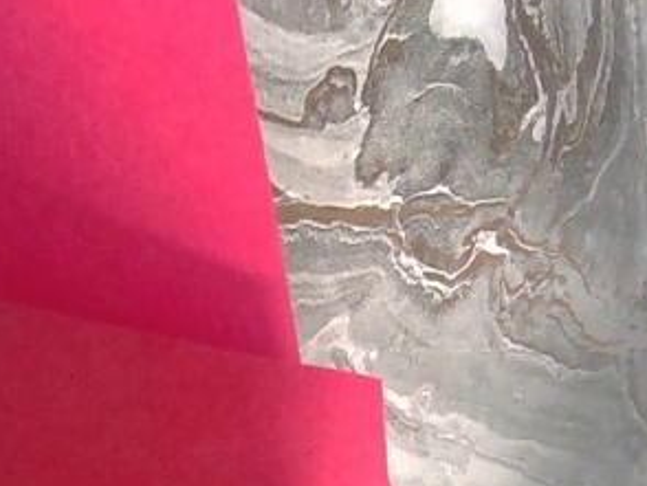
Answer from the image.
The spot at pixel (221, 49) and the spot at pixel (595, 275) differ in depth, and the closer of them is the spot at pixel (221, 49).
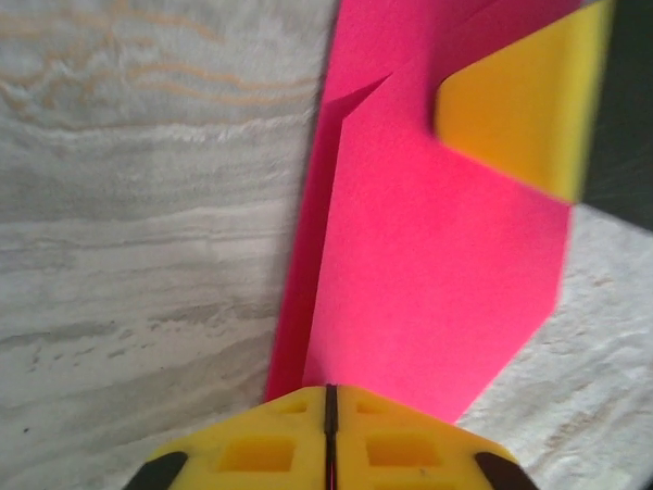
The spot at pixel (620, 290) and the spot at pixel (289, 211) differ in depth, and the closer of them is the spot at pixel (289, 211).
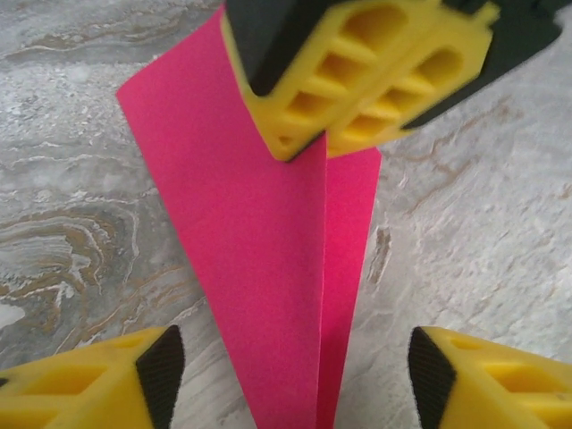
The spot at pixel (256, 31) and the spot at pixel (390, 356) differ in depth, and the closer of them is the spot at pixel (256, 31).
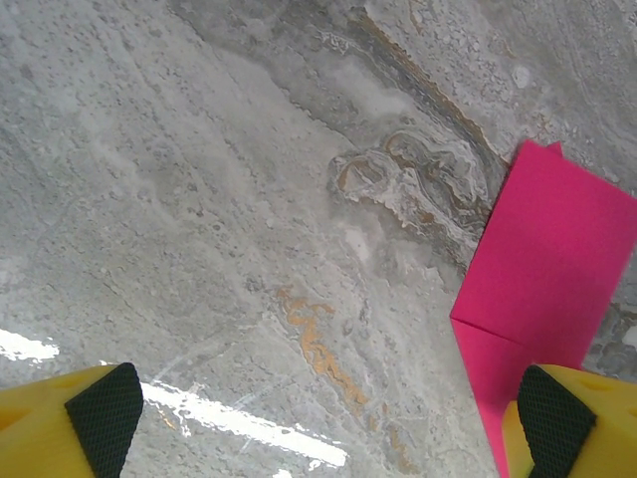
The spot at pixel (396, 308) and the spot at pixel (21, 327) differ in depth, and the closer of them is the spot at pixel (21, 327).
